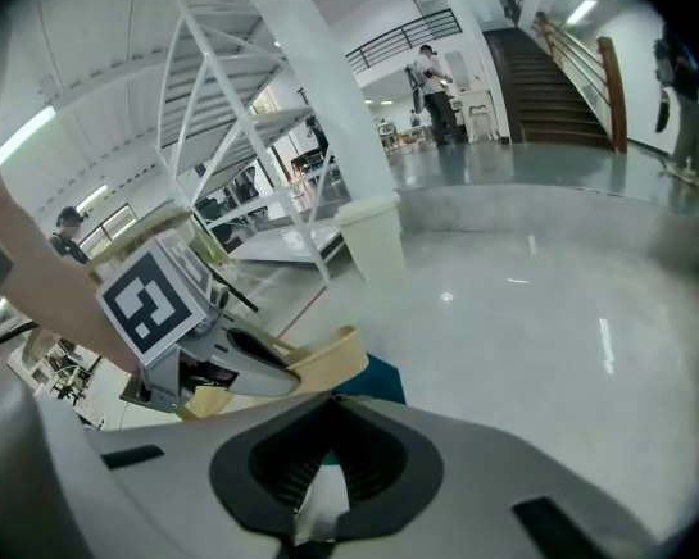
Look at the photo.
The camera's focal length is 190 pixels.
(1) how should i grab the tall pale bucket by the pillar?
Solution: grip it by the rim and keep it upright
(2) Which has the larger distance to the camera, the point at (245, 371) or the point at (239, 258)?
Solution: the point at (239, 258)
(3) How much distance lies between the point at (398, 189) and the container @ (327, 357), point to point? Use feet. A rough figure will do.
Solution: roughly 4 feet
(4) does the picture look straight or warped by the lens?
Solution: it looks warped, with curved lines and dark corners like a fisheye lens.
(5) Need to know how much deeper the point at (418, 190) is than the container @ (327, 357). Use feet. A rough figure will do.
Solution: roughly 3 feet
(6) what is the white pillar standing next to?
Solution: the white pillar is next to a white metal rack with shelves.
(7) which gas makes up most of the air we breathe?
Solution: nitrogen
